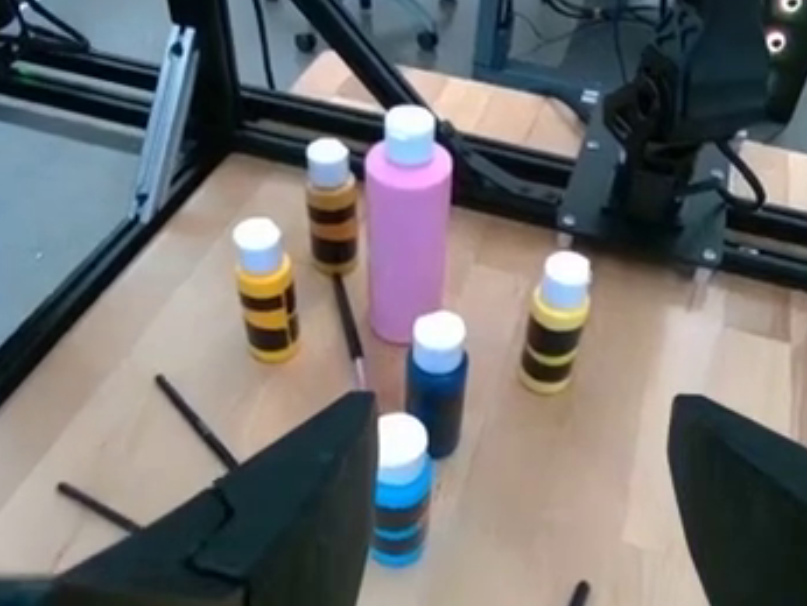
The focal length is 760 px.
> The white cap seen at 400,427: move left or right to align with the gripper?
[A] right
[B] left
[A] right
> which way sideways does the blue bottle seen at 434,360 need to go in the picture to line up with the gripper?
[A] right
[B] left
[A] right
> So the gripper's too far from the white cap seen at 400,427 — which way should it move in the image, up or down?
[A] up
[B] down
[B] down
